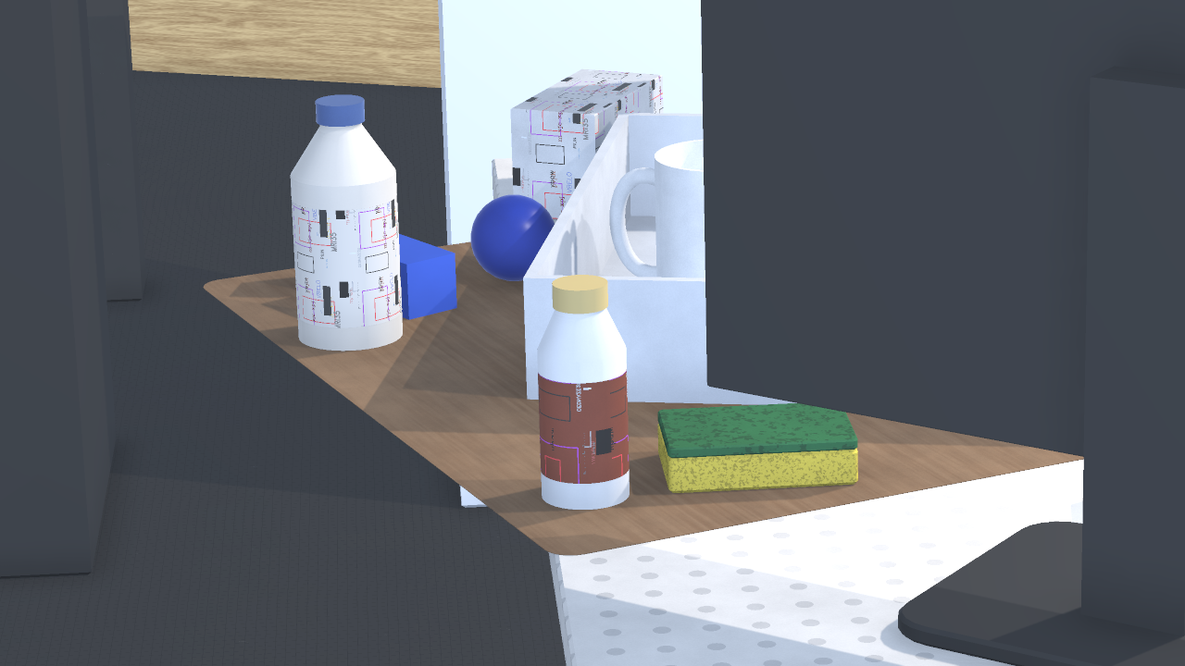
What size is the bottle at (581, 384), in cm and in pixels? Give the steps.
Real size ≈ 12.7 cm
Endpoints: (579, 275), (585, 508)
Size in pixels = √((585 − 579)² + (508 − 275)²) = 233 px
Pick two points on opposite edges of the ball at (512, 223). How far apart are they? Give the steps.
Real size ≈ 5.6 cm
Endpoints: (486, 270), (528, 197)
Size in pixels = √((528 − 486)² + (270 − 197)²) = 84 px
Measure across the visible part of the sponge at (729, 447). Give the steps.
Real size ≈ 10.9 cm
Endpoints: (658, 451), (857, 442)
Size in pixels = √((857 − 658)² + (451 − 442)²) = 199 px
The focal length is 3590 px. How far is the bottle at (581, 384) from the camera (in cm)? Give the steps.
Distance = focal length × real size ÷ size in pixels = 3590 × 12.7 ÷ 233 = 195.7 cm
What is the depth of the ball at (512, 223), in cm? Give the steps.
Distance = focal length × real size ÷ size in pixels = 3590 × 5.6 ÷ 84 = 239.3 cm
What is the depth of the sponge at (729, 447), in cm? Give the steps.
Distance = focal length × real size ÷ size in pixels = 3590 × 10.9 ÷ 199 = 196.6 cm
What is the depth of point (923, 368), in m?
1.802
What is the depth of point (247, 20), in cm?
561.7
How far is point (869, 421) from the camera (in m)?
2.070
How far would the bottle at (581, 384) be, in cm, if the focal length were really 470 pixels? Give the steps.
Distance = focal length × real size ÷ size in pixels = 470 × 12.7 ÷ 233 = 25.6 cm
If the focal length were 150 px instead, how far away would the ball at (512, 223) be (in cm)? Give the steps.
Distance = focal length × real size ÷ size in pixels = 150 × 5.6 ÷ 84 = 10.0 cm
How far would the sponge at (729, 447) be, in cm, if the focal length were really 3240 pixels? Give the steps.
Distance = focal length × real size ÷ size in pixels = 3240 × 10.9 ÷ 199 = 177.5 cm
